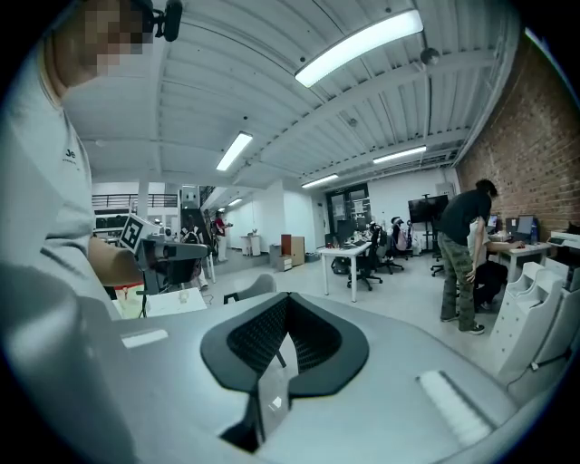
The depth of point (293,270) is 3.65 m.
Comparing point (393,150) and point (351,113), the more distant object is point (393,150).
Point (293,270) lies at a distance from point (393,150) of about 4.01 m.
